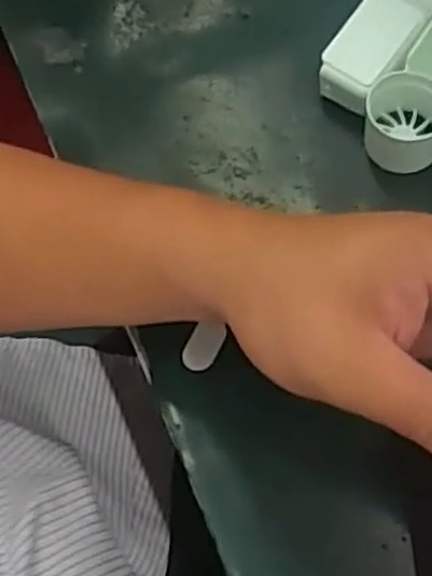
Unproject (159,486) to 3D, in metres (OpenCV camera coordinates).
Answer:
(-0.034, 0.122, 0.479)

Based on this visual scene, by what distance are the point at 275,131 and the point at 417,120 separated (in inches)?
2.91

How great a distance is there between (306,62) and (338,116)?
0.04 metres

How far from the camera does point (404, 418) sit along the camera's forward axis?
0.24m

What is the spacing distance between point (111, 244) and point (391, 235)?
0.363 ft

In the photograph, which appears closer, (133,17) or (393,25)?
(393,25)

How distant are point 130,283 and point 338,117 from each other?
0.534 feet

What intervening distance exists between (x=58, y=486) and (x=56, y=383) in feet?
0.52

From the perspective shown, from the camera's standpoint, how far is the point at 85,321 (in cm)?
32.9

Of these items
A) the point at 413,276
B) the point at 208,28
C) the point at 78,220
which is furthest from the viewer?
the point at 208,28

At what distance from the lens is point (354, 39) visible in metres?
0.38

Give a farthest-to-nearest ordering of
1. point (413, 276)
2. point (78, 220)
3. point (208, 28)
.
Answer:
point (208, 28)
point (78, 220)
point (413, 276)

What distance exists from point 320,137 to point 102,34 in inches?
5.27

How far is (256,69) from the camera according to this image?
0.42 m

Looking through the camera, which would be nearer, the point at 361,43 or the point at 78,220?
the point at 78,220

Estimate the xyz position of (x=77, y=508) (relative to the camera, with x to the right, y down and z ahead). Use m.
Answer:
(-0.061, 0.098, 0.351)

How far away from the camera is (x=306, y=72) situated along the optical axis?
1.344ft

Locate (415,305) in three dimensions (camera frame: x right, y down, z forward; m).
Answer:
(0.064, 0.005, 0.239)

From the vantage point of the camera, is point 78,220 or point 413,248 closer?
point 413,248

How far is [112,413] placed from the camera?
0.50 m

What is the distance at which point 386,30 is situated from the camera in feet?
1.24

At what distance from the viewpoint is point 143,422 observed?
49.7 cm

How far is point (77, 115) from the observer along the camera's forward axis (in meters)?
0.43
